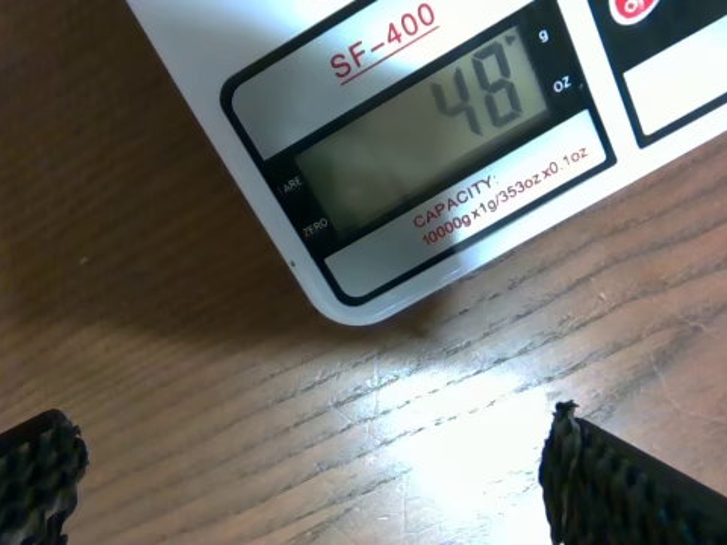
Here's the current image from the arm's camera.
the display near (473, 105) measured width ... 2.0 centimeters
